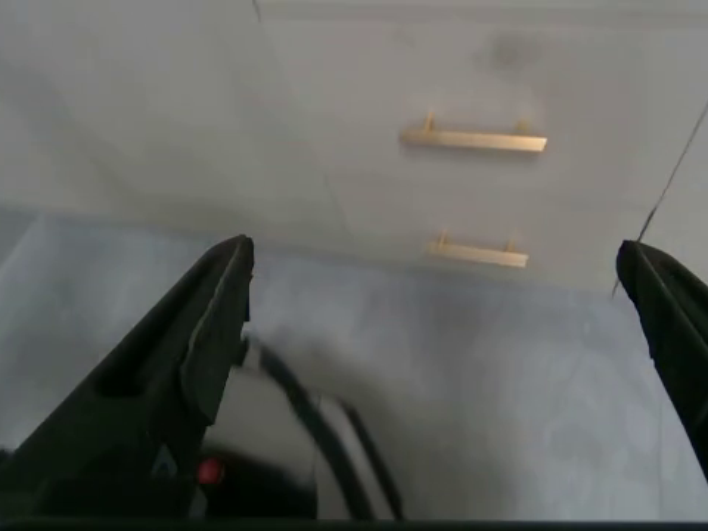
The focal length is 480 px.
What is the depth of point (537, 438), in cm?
72.2
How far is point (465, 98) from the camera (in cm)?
45.0
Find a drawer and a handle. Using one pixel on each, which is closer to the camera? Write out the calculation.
Drawer: at (606, 78), depth ≈ 39.7 cm
Handle: at (424, 137), depth ≈ 49.8 cm
Depths: 39.7 < 49.8
Answer: drawer
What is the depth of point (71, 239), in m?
1.037
